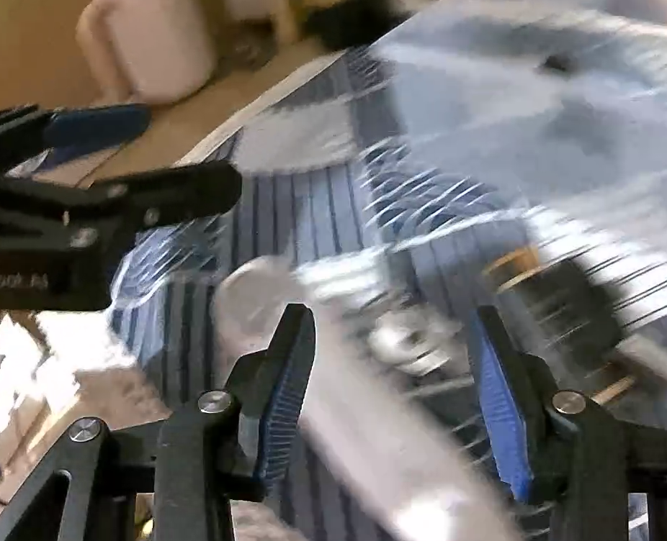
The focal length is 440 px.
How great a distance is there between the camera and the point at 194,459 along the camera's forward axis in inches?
2.67

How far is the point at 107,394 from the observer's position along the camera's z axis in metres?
0.184

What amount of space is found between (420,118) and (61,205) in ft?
0.522

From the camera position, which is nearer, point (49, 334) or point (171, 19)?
point (49, 334)

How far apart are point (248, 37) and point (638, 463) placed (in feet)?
1.567

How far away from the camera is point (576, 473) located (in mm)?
59

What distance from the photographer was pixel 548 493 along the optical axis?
2.47 inches

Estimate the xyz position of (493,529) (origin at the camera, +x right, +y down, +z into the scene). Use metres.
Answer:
(0.045, 0.080, 0.112)

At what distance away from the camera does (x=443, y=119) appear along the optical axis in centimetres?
18.9

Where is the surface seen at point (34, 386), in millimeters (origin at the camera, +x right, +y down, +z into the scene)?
(-167, 70, 201)

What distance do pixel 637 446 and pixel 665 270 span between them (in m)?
0.131

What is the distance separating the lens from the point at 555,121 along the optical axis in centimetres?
14.7

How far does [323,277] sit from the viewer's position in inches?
8.12

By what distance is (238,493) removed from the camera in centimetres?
6.9

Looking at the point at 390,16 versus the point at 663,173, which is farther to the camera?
the point at 390,16

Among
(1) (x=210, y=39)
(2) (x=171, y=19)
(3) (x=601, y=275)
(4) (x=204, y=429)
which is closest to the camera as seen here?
(4) (x=204, y=429)

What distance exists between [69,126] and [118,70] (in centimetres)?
19.5

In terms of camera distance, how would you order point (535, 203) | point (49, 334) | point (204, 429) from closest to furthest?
1. point (204, 429)
2. point (535, 203)
3. point (49, 334)

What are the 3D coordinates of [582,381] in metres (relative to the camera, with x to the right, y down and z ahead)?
(0.085, 0.042, 0.136)

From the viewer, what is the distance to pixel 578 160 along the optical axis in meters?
0.154

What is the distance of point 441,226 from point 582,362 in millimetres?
93

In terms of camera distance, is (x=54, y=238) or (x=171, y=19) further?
(x=171, y=19)

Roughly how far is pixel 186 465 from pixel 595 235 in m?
0.186
